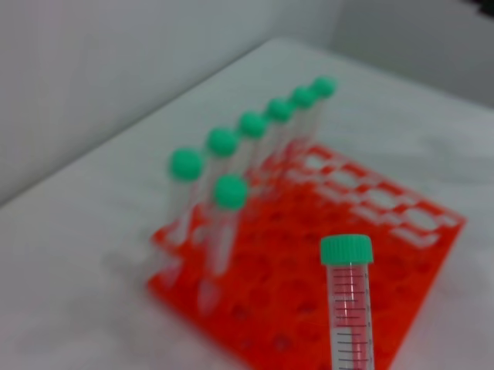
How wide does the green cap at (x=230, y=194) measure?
0.019 m
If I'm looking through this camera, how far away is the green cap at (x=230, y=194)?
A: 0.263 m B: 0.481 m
A
